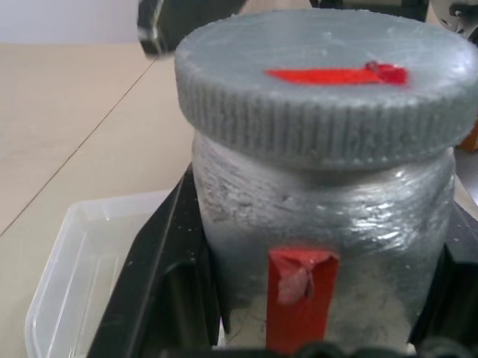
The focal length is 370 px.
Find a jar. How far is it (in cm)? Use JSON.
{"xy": [384, 203], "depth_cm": 5.4}
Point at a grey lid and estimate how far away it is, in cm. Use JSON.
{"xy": [366, 127], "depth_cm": 5.0}
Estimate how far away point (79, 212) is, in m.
0.261
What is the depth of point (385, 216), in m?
0.054
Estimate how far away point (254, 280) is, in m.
0.060
